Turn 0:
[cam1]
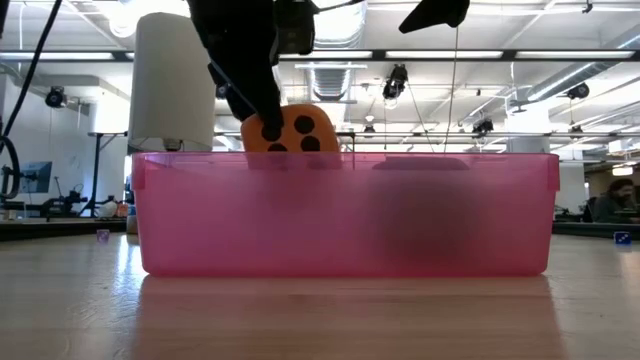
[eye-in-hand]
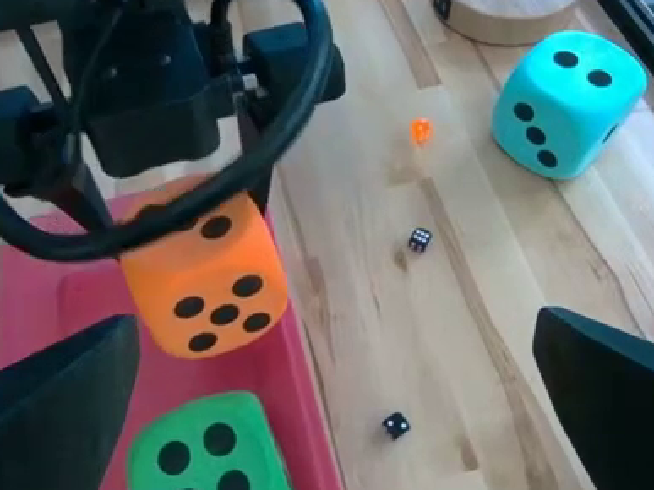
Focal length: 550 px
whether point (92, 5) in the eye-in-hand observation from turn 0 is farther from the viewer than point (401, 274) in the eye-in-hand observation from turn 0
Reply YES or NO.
NO.

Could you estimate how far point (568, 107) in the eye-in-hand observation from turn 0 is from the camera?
0.398 metres.

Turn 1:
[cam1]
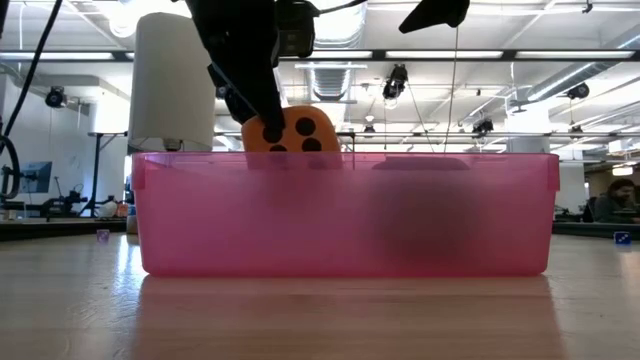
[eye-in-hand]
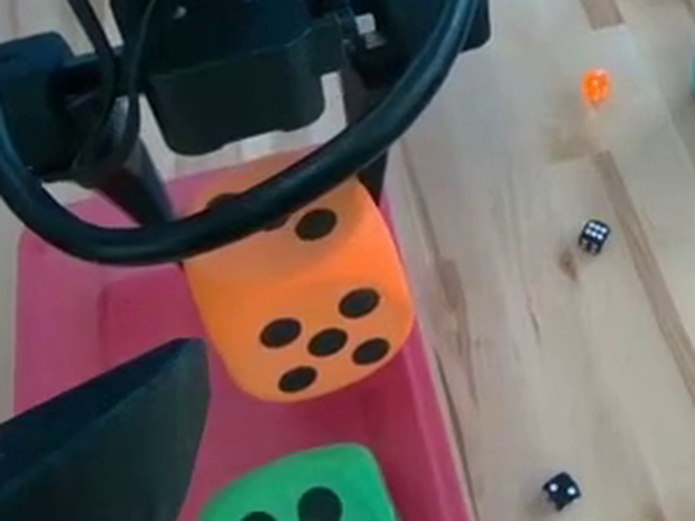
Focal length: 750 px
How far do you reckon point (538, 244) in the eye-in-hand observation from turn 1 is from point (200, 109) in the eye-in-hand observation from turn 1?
0.262 metres.

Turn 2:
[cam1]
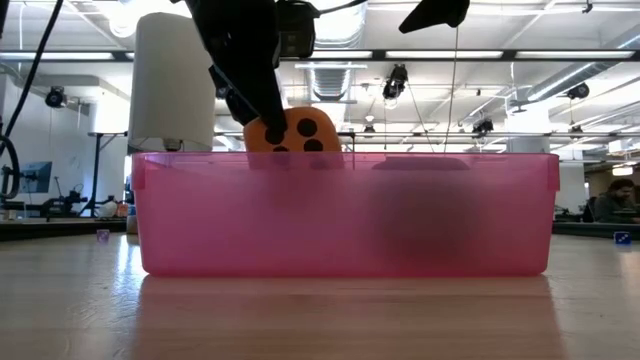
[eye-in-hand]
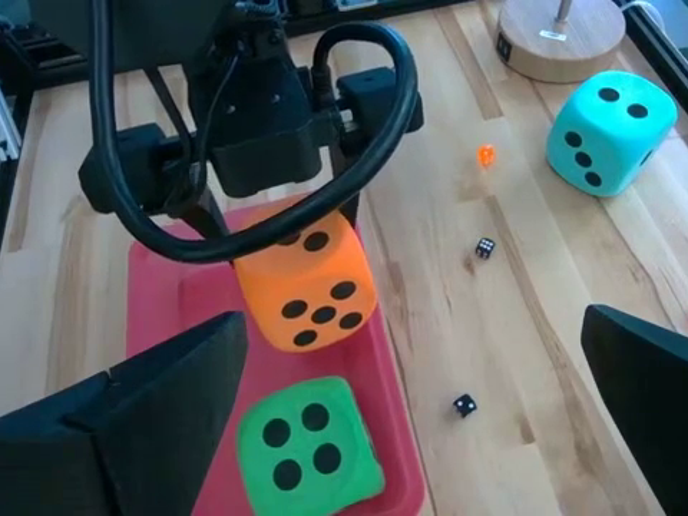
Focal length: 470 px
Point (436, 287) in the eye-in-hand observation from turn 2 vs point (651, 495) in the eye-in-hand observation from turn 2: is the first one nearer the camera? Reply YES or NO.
NO.

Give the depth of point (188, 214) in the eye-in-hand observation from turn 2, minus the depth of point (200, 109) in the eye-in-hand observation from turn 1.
0.061 metres.

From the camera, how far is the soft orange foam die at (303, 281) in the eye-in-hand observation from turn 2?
0.283 metres.

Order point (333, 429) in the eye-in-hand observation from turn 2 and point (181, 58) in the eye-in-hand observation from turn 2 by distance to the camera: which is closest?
Point (181, 58) in the eye-in-hand observation from turn 2.

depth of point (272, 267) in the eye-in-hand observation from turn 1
0.232 metres.

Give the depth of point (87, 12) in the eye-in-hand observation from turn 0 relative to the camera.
0.211 metres.

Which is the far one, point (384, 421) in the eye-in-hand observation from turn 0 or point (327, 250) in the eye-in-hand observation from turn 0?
Point (327, 250) in the eye-in-hand observation from turn 0.

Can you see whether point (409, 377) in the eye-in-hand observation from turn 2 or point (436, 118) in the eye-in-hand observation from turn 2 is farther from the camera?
Point (436, 118) in the eye-in-hand observation from turn 2.

